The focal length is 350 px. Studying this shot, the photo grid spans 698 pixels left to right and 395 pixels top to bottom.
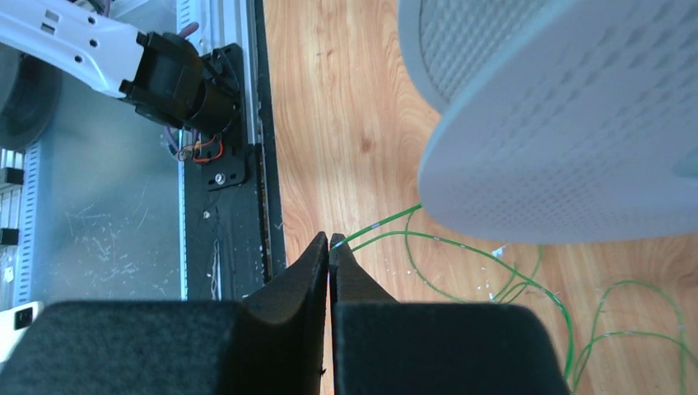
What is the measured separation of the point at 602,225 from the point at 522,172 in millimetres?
78

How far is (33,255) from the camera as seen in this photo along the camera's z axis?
0.598 metres

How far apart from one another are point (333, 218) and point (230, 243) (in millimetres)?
142

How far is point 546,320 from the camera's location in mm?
302

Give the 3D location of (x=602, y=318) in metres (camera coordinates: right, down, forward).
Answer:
(0.211, 0.101, 0.288)

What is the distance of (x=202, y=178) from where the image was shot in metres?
0.467

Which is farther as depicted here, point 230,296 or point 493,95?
point 230,296

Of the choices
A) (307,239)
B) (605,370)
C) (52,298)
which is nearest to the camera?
(605,370)

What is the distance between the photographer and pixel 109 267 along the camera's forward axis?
1.703 feet

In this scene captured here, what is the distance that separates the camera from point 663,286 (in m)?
0.276

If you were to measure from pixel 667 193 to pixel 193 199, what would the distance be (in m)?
0.474

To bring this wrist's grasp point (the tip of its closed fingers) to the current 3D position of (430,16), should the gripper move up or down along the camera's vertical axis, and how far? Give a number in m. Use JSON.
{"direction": "up", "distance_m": 0.081}

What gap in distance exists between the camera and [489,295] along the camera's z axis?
32.4 centimetres

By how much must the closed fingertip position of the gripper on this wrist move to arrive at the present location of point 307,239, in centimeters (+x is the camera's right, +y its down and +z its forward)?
(-3.8, 3.0, 25.5)

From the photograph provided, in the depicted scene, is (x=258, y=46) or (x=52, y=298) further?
(x=52, y=298)

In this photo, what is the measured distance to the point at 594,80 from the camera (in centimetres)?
6.0

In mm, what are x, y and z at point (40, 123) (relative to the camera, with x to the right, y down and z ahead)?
(-560, -131, 644)

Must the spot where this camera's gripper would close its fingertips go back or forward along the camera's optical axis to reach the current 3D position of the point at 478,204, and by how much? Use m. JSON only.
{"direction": "back", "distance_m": 0.037}

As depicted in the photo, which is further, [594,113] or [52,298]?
[52,298]

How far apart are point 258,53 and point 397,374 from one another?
0.510 m

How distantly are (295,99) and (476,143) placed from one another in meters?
0.389

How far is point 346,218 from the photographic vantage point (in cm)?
39.0

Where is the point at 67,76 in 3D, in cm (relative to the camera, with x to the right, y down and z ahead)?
(-51.4, -21.9, 64.9)

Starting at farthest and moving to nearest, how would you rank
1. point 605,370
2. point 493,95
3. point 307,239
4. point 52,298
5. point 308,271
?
point 52,298 > point 307,239 > point 605,370 > point 308,271 > point 493,95

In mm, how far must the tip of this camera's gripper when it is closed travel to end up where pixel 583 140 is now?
97

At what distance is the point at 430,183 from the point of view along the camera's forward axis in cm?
9.8

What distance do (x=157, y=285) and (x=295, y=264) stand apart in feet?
1.486
